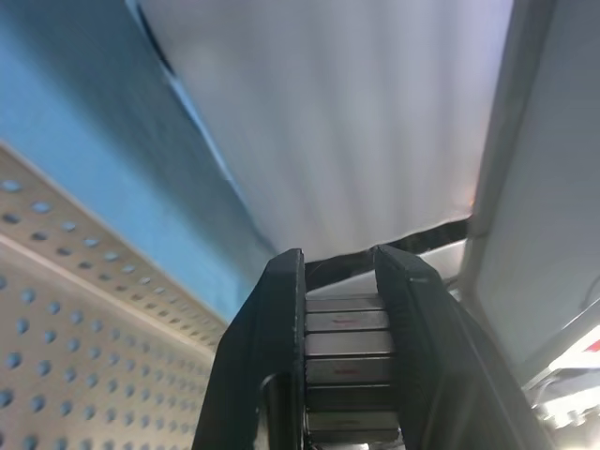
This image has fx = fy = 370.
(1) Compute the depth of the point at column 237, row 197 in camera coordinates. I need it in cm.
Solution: It's about 65cm away.
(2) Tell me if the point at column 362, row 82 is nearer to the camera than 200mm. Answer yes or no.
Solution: no
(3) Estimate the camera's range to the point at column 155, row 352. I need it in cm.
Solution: Close to 24cm.
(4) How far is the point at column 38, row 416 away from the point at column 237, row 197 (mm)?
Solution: approx 514mm
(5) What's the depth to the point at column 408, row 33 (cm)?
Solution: 51cm, roughly.
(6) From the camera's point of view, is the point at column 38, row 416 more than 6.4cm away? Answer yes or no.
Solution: yes
